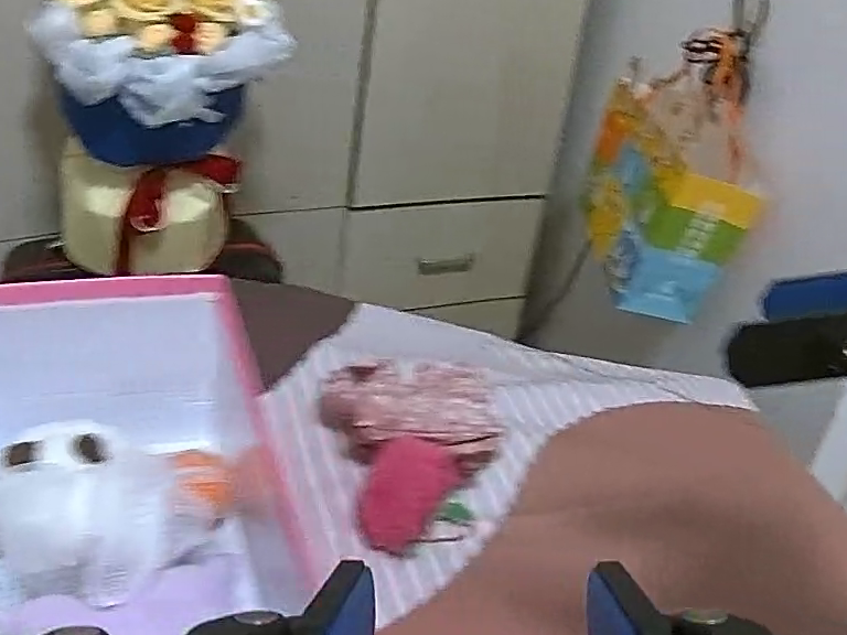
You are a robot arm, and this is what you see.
If the photo is flipped horizontally, on which side of the white plush toy would the floral scrunchie appear: right or left?
Answer: left
Which way does the white plush toy travel if it's shoved inward, toward the photo's middle, left or right?
Answer: right
Would the white plush toy need a longer hook than the floral scrunchie to pull it in to the camera?
Answer: no
With two side-by-side cameras at this spot, which would have the smaller pixel offset between views: the floral scrunchie or the white plush toy?
Answer: the floral scrunchie
